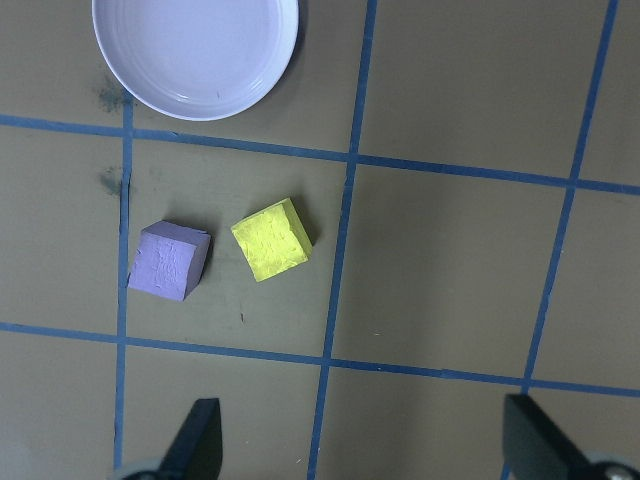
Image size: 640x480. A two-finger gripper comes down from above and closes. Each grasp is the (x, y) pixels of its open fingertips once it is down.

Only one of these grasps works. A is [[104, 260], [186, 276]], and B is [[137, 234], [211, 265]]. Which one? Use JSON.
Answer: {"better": "B", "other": "finger_hits_object"}

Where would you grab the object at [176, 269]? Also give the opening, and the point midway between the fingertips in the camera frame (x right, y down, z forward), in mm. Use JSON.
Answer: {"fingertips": [[135, 247], [209, 269]], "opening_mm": 79, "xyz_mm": [-160, 22, 484]}

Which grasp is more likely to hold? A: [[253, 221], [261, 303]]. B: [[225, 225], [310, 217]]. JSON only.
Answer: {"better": "B", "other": "finger_hits_object"}

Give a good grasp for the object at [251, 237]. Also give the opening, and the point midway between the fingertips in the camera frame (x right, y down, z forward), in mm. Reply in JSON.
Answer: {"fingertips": [[240, 251], [309, 221]], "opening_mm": 79, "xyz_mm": [-53, 0, 480]}

